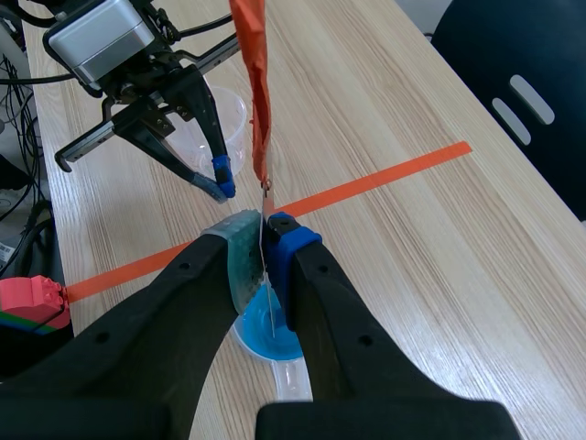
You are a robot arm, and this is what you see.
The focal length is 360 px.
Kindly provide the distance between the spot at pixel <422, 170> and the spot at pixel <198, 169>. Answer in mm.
297mm
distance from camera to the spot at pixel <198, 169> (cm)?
46cm
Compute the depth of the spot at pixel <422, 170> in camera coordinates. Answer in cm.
48cm
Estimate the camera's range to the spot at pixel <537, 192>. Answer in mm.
470mm
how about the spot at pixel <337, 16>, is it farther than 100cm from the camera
No
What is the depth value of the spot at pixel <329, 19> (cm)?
61cm
